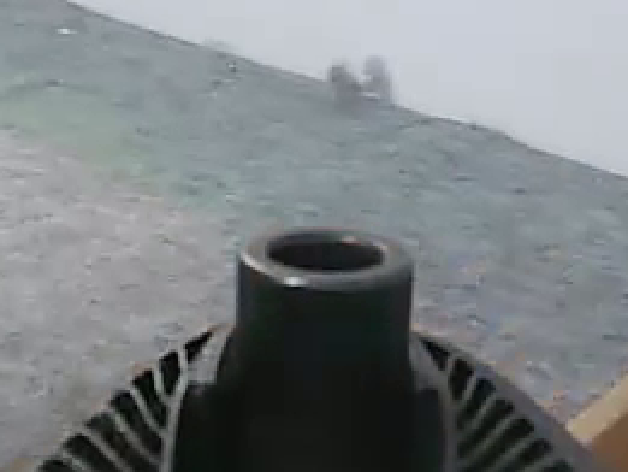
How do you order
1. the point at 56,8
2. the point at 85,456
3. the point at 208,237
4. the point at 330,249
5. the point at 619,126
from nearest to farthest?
the point at 85,456
the point at 330,249
the point at 208,237
the point at 619,126
the point at 56,8

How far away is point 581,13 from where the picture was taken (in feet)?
1.42

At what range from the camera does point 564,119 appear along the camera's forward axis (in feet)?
1.48

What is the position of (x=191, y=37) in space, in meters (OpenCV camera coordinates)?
(-0.065, -0.105, 0.572)

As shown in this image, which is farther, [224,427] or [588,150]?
[588,150]

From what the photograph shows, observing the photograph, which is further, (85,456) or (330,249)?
(330,249)

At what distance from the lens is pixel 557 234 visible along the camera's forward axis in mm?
377

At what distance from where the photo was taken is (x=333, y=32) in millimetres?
514

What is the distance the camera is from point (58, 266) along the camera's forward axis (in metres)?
0.33

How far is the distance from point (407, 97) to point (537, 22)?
0.08 metres

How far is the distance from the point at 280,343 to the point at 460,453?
0.85 inches

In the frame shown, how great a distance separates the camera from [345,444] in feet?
0.38

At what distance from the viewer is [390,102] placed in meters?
0.50

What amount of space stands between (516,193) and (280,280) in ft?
1.02

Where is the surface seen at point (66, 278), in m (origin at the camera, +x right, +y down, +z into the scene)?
(-0.072, 0.012, 0.327)

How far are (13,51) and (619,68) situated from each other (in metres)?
0.29

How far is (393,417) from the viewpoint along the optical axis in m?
0.12

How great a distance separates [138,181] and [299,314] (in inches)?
11.52

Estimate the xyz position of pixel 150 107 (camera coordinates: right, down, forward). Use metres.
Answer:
(-0.071, -0.056, 0.470)

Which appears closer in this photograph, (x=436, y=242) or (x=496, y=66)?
(x=436, y=242)

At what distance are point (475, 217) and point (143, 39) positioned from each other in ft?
0.83

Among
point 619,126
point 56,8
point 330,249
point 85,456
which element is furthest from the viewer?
point 56,8

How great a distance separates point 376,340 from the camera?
0.369ft
